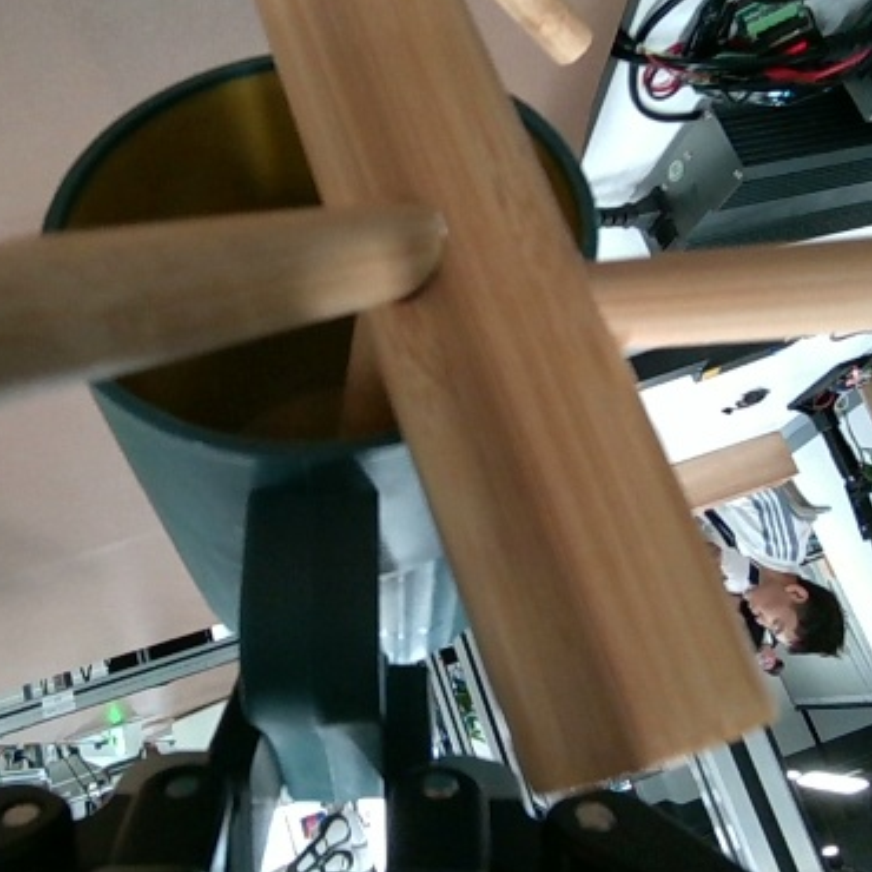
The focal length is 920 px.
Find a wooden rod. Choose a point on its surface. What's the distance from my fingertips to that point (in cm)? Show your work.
Where the fingertips would meet: at (332, 748), depth ≈ 16.4 cm
Wooden rod: at (621, 665), depth ≈ 7.9 cm
Ahead = object depth - fingertip depth = 7.9 - 16.4 = -8.5 cm
Right of the fingertips ≈ 3.0 cm
Down from the fingertips ≈ -3.9 cm
Total distance = √(ahead² + right² + down²) = √((-8.5)² + 3.0² + (-3.9)²) = 9.8 cm
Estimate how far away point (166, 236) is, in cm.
6.5
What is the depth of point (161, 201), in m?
0.14
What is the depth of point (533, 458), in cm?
8.4
